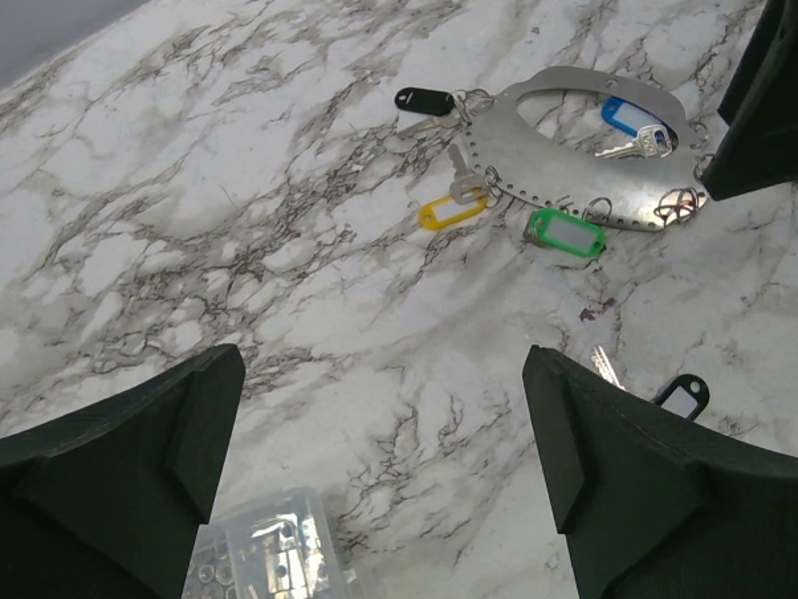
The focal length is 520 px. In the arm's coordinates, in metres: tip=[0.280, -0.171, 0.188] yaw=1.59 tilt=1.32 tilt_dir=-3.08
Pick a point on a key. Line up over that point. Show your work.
Key: pixel (654, 142)
Going straight down, the gripper lands at: (441, 451)
Gap right in the image: about 0.156 m
Gap up in the image: about 0.203 m
Image right, in the arm's axes = (cos(yaw), sin(yaw)) = (cos(1.59), sin(1.59)) = (-0.019, 1.000)
Image up, in the arm's axes = (-sin(yaw), cos(yaw)) = (-1.000, -0.019)
Move = gap right * image right + gap up * image up = 0.156 * (-0.019, 1.000) + 0.203 * (-1.000, -0.019) = (-0.206, 0.152) m
Target = tip + move = (0.280, -0.171) + (-0.206, 0.152) = (0.074, -0.019) m
Length of the move = sqrt((-0.206)^2 + 0.152^2) = 0.256 m
Lined up already (within 0.02 m)? 0.256 >= 0.02, so no
